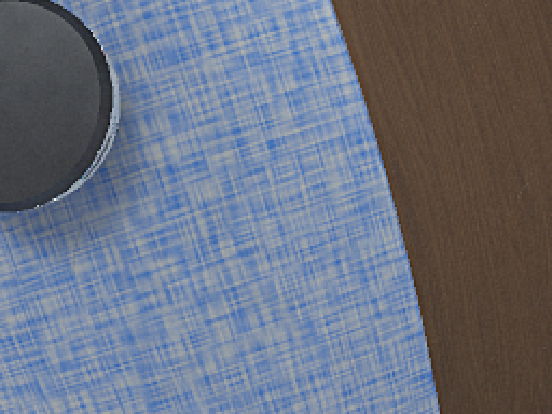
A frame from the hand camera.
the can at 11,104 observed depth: 18.9 cm
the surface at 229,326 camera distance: 24.5 cm
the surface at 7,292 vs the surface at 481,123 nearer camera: the surface at 7,292
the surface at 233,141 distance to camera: 23.9 cm
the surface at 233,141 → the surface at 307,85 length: 4.0 cm
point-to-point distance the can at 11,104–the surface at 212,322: 12.5 cm
